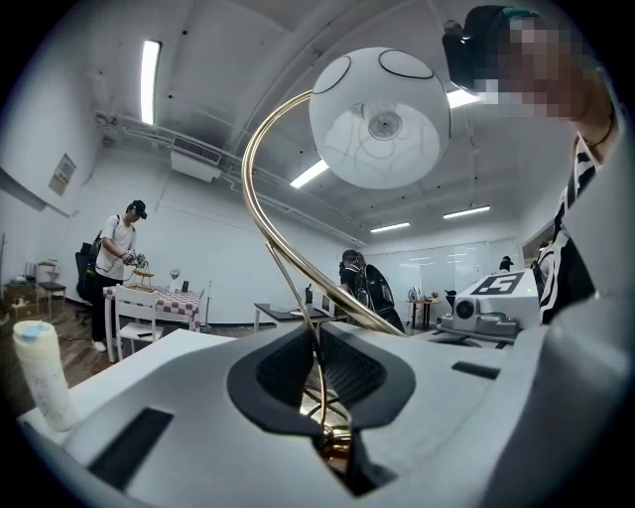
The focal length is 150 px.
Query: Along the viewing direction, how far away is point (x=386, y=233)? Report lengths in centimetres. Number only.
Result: 556.4
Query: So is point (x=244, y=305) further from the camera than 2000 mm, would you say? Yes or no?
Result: Yes
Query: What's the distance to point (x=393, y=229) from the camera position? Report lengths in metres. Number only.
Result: 5.387
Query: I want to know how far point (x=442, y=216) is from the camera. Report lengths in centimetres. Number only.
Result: 414.5
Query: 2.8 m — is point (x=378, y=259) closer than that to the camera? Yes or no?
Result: No
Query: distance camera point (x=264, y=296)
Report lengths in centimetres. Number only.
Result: 340.1
